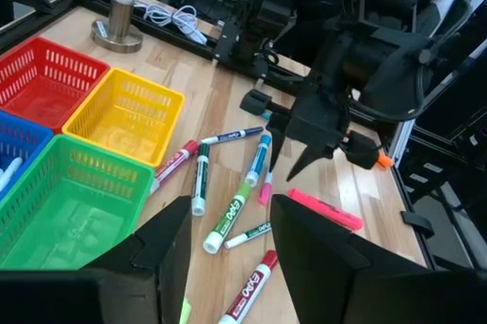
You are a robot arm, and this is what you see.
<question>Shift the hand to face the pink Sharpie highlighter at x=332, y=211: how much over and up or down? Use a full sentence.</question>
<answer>The sideways and vertical offset from the gripper's axis to the pink Sharpie highlighter at x=332, y=211 is 17.8cm right and 17.6cm down.</answer>
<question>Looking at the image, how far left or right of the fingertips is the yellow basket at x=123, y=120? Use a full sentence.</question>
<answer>Lining my fingers up with the yellow basket takes a sideways move of 13.4cm left.</answer>
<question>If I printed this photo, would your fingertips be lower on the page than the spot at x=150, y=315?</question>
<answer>No.</answer>
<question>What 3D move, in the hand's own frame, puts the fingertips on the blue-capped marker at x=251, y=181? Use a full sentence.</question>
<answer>The fingertips will meet the blue-capped marker at x=251, y=181 after a gripper-frame move of 5.4cm right, 12.7cm down and 30.5cm forward.</answer>
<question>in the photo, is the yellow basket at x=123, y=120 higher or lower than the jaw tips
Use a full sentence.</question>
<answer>In the photo, the yellow basket at x=123, y=120 appears higher than the jaw tips.</answer>
